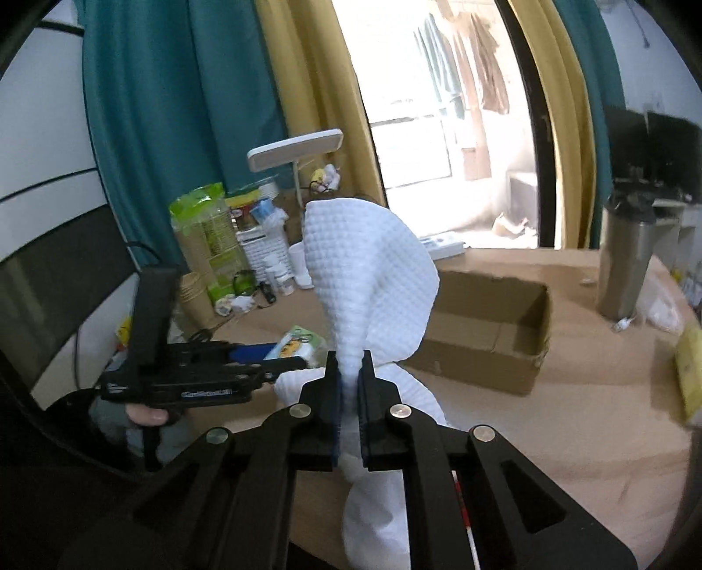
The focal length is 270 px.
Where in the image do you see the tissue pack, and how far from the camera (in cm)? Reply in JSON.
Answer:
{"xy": [294, 344], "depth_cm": 24.7}

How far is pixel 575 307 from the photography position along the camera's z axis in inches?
11.53

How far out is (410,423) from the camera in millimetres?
71

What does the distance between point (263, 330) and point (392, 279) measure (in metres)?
0.39

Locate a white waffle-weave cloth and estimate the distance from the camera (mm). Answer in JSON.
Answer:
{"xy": [373, 272], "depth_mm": 113}

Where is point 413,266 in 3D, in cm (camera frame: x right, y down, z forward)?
(3.3, -1.0, 13.1)

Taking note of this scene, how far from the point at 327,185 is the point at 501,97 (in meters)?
1.39

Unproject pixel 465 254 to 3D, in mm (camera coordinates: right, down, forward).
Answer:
(247, -68, 522)

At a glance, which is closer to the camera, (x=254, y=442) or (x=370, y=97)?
(x=254, y=442)

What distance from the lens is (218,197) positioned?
53.4 cm

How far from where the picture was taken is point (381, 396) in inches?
3.58

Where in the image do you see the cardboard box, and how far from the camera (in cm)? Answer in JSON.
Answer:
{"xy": [487, 325], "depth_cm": 32.8}

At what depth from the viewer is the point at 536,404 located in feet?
0.69

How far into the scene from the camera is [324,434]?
73 millimetres

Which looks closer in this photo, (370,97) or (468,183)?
(370,97)

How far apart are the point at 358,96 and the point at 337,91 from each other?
5.4 cm

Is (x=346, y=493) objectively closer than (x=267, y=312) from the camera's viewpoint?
Yes

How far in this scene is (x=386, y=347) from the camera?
0.13m

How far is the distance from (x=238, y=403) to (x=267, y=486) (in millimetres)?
131

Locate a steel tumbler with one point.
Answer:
(623, 263)

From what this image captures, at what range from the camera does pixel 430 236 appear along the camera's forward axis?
577 millimetres
